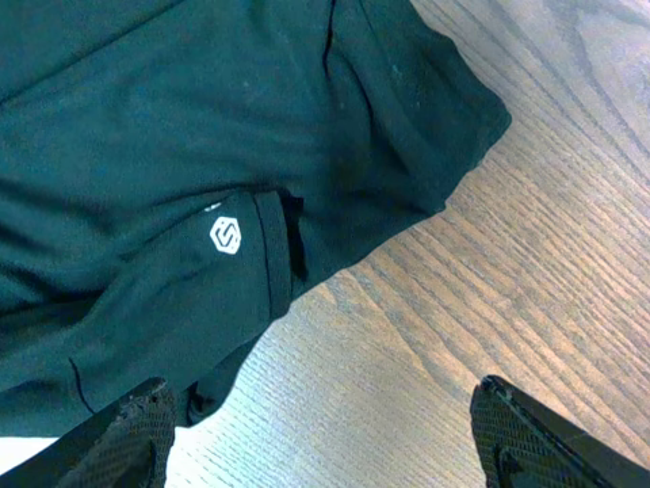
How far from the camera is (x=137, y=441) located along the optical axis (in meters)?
0.08

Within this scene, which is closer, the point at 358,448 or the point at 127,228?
the point at 127,228

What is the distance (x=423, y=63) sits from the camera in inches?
10.59

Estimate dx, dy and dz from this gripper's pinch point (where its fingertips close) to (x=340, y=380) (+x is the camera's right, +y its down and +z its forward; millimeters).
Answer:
(10, 49, 172)

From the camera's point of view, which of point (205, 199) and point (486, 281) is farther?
point (486, 281)

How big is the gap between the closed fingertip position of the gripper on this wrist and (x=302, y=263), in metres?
0.16

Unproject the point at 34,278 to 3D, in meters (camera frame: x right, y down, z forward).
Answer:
(-0.160, 0.019, 0.240)

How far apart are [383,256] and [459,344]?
7.4cm

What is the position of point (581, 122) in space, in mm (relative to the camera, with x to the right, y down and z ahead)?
(172, -81, 292)

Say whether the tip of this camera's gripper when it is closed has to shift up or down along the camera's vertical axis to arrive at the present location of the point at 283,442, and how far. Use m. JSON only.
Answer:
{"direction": "down", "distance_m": 0.085}

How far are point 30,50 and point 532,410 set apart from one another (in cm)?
29.5

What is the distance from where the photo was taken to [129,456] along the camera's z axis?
7.7 centimetres

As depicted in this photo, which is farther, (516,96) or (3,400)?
(516,96)

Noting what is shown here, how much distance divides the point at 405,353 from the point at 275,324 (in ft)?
0.27

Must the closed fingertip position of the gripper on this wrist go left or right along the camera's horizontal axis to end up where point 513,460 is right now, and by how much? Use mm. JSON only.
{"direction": "right", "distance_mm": 35}

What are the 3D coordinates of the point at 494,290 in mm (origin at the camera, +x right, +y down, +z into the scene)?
(109, 30, 281)

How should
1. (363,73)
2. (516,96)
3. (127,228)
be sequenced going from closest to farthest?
(127,228)
(363,73)
(516,96)

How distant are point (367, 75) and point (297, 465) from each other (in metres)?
0.24

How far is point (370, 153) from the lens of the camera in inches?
10.24

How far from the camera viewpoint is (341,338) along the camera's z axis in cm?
26.8

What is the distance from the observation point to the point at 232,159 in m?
0.26

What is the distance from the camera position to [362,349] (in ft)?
0.89

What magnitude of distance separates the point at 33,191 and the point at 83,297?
0.212ft

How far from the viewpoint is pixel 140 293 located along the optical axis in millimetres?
224

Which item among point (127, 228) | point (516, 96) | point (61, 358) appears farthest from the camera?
point (516, 96)

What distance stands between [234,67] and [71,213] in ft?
0.41

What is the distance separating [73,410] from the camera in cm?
23.3
